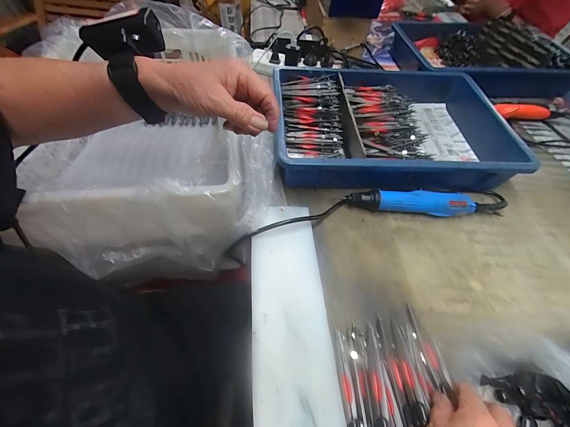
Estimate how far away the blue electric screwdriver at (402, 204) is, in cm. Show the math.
Edge pixels: (346, 196), (476, 207)
True span across the line of sight ~ 21.4 cm
Span in the image = sqrt((476 - 346)**2 + (207 - 196)**2) = 130 px
Focal length ~ 250 px
Depth = focal length * true span / span in the image = 250 * 21.4 / 130 = 41.2 cm
